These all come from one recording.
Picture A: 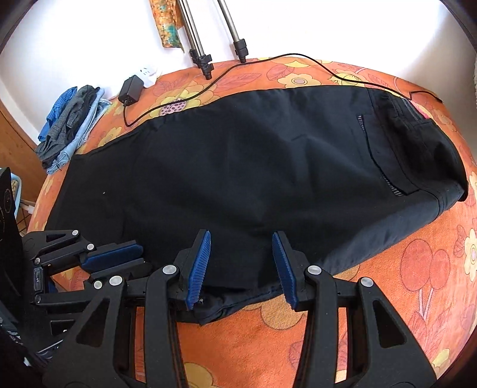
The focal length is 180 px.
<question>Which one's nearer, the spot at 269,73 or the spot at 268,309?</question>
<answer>spot at 268,309</answer>
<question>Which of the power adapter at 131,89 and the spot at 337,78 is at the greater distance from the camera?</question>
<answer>power adapter at 131,89</answer>
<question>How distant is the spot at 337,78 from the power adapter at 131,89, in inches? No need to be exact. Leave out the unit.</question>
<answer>17</answer>
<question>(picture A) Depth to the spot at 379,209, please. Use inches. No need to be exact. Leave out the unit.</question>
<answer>5</answer>
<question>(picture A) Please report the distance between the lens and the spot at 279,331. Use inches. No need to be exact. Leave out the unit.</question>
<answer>4</answer>
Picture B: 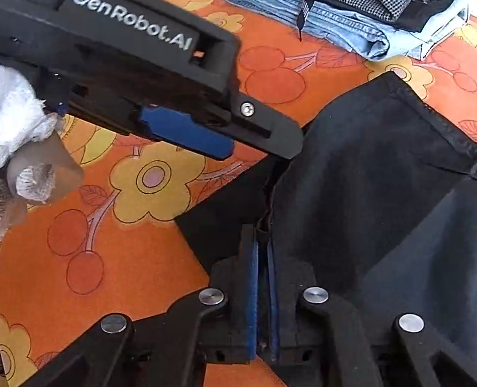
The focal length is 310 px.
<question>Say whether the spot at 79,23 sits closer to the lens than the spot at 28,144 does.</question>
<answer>yes</answer>
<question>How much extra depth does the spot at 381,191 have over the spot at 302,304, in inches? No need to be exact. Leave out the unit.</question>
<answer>4</answer>
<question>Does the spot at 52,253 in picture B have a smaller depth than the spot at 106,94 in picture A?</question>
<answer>yes</answer>
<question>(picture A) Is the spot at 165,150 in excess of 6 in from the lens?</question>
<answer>yes</answer>
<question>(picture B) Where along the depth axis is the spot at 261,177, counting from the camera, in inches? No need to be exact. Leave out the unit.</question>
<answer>8</answer>
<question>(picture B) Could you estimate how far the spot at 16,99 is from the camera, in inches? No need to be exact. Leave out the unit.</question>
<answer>3</answer>
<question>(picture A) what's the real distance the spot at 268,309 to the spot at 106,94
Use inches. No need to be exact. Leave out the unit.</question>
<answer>29</answer>
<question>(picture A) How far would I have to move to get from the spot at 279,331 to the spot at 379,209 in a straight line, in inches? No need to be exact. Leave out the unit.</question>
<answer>5</answer>
